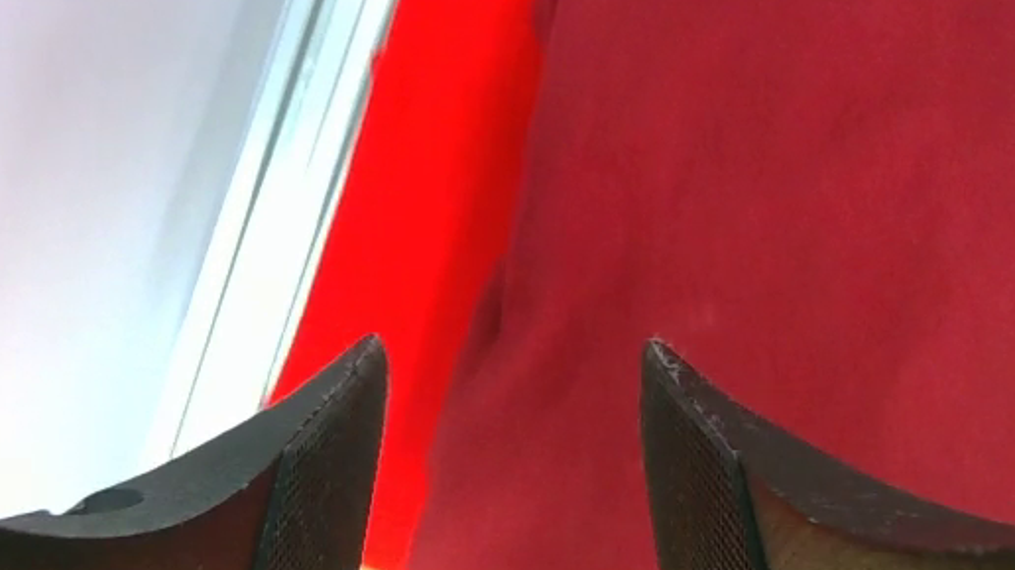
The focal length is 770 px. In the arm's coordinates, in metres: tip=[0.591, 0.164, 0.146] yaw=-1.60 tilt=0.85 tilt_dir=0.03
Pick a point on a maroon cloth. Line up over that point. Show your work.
Maroon cloth: at (829, 160)
Going straight down, the gripper lands at: (524, 340)
Gap right in the picture ≈ 0.074 m
Gap up in the picture ≈ 0.044 m
Picture right, in the arm's axes = (cos(yaw), sin(yaw)) = (cos(-1.60), sin(-1.60)) = (-0.029, -1.000)
Picture up, in the arm's axes = (-sin(yaw), cos(yaw)) = (1.000, -0.029)
Move = gap right × picture right + gap up × picture up = 0.074 × (-0.029, -1.000) + 0.044 × (1.000, -0.029) = (0.042, -0.075) m
Goal = tip + move = (0.591, 0.164) + (0.042, -0.075) = (0.633, 0.089) m
Distance to move = √(0.042² + (-0.075)²) = 0.086 m
Lined up already (within 0.02 m)? 0.086 ≥ 0.02, so no
